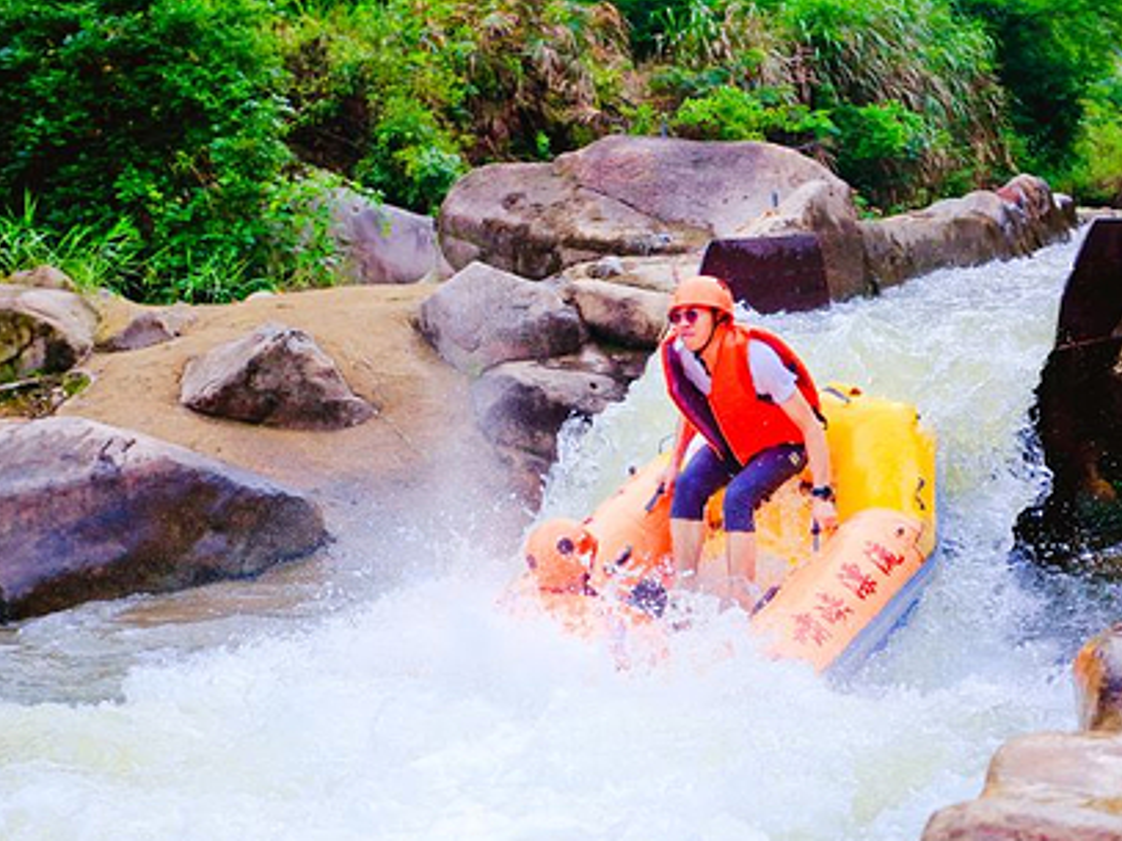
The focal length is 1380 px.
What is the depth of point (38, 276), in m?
7.465
